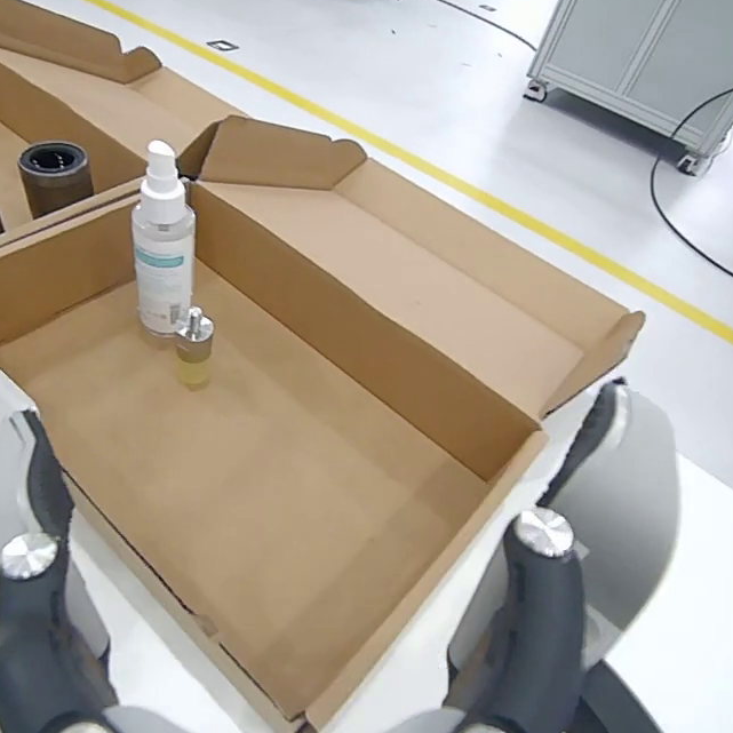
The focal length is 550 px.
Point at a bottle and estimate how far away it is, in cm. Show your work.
Location: (164, 248)
Edges: (132, 238), (194, 238)
Apparent size = 194 - 132 = 62 px
Actual size ~ 4.0 cm
Depth = focal length * actual size / apparent size = 550 * 4.0 / 62 = 35.5 cm
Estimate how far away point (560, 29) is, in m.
2.507
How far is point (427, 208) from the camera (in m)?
0.572
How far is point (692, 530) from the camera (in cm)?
38.7
